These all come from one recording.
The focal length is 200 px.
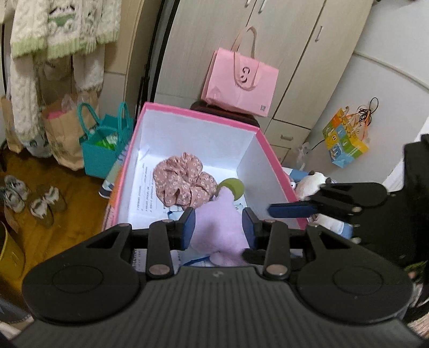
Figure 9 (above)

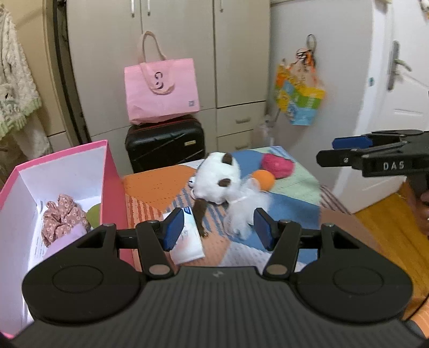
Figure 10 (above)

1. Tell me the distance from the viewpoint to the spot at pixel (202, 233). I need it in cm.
roughly 27.1 cm
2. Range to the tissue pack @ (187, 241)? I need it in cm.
roughly 23.0 cm
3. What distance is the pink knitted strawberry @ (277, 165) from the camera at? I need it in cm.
roughly 35.2 cm
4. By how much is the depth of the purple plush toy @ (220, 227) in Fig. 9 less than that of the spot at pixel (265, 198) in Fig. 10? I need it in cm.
6.2 cm
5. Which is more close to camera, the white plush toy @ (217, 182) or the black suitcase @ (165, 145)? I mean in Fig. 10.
the white plush toy
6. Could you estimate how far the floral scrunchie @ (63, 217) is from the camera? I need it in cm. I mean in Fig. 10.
roughly 23.9 cm
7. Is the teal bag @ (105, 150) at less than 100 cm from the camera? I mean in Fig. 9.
yes
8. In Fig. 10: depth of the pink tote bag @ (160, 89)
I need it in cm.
roughly 78.6 cm
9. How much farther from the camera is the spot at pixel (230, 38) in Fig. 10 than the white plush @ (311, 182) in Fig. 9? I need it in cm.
49.5 cm
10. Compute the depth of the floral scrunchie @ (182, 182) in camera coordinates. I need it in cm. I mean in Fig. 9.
roughly 28.7 cm
